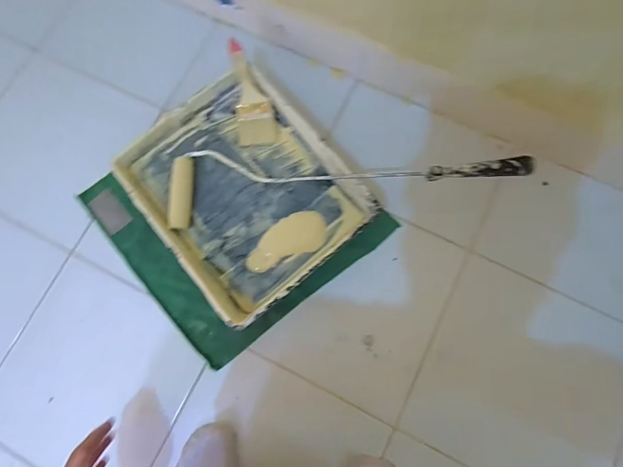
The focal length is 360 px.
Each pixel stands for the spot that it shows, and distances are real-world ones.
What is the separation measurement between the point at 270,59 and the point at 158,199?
335 millimetres

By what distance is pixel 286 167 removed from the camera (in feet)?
1.94

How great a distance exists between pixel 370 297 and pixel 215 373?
0.27 m

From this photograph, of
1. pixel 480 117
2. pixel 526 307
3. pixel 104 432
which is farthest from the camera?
pixel 480 117

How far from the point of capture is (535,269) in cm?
55.0

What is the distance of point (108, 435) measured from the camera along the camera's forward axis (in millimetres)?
506

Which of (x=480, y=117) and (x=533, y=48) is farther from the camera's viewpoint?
(x=480, y=117)

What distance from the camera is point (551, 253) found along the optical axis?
550 millimetres

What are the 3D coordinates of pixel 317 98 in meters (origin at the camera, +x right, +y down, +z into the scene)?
(0.011, -0.259, 0.690)

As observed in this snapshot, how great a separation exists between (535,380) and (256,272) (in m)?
0.45

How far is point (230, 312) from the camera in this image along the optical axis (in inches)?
20.87

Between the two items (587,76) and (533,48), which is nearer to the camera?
(587,76)

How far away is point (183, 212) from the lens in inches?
22.23

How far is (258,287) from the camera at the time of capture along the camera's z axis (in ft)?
1.90

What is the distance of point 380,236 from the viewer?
0.59 meters

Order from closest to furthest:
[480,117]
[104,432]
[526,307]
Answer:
1. [104,432]
2. [526,307]
3. [480,117]

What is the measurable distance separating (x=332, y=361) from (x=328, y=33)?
0.56 metres

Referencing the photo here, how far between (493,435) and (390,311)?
0.769 ft

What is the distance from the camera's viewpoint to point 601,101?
485 mm

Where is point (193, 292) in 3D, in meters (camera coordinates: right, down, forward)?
(-0.192, 0.096, 0.584)

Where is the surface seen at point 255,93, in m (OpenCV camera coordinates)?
(-0.091, -0.228, 0.588)

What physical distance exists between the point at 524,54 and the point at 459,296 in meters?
0.40

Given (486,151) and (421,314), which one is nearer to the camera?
(421,314)
